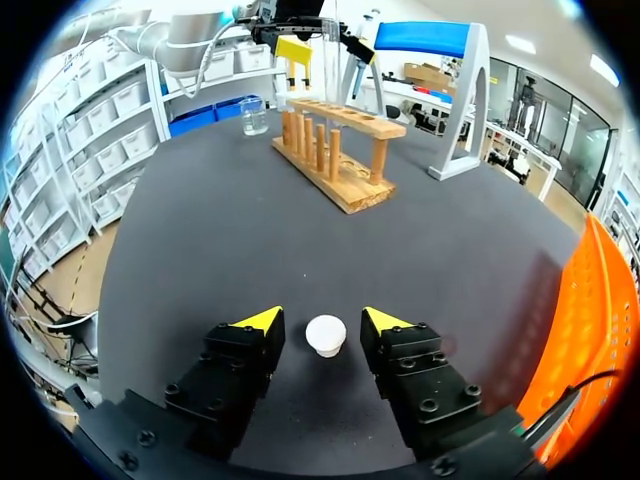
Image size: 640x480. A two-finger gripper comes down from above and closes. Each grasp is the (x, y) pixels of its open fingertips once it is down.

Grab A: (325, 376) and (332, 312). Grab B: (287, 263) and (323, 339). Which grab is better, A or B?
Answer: A

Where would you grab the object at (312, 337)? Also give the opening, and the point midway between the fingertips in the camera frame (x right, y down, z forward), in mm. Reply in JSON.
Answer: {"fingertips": [[291, 342], [361, 341]], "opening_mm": 43, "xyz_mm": [1, 67, 118]}

